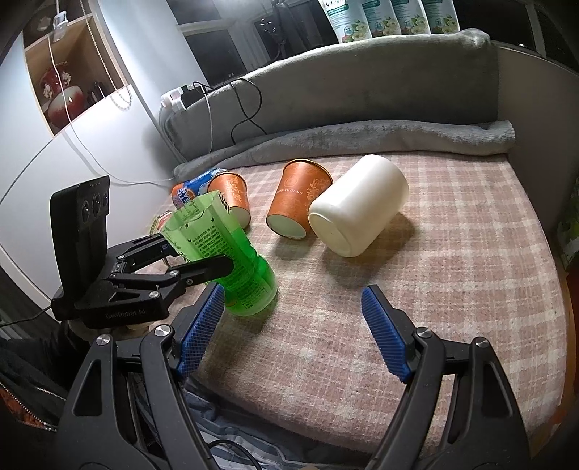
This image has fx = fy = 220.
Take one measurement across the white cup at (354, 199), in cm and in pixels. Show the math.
Actual size ≈ 6.6 cm
Edges: (336, 181), (384, 228)
Size in pixels = √((384 - 336)² + (228 - 181)²) = 67 px
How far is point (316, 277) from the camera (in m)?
0.228
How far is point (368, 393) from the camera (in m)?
0.128
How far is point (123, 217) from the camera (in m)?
0.518
